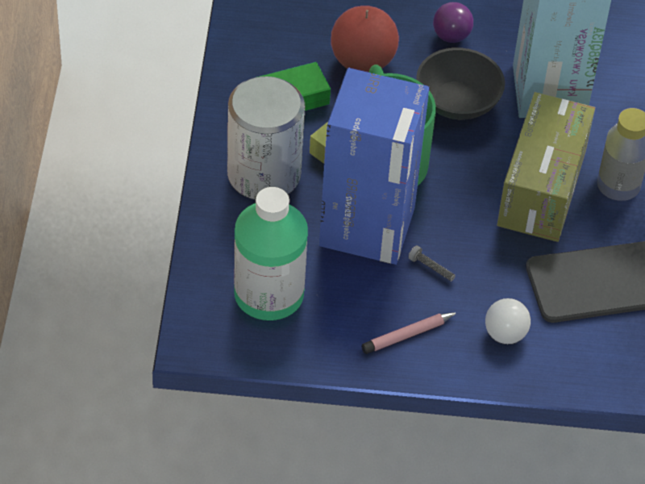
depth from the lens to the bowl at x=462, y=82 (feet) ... 7
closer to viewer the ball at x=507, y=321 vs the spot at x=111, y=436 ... ball at x=507, y=321
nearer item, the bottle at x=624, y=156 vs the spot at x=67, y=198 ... bottle at x=624, y=156
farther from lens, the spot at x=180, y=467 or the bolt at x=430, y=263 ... spot at x=180, y=467
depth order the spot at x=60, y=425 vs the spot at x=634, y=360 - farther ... spot at x=60, y=425
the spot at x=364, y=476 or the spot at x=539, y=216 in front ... spot at x=539, y=216
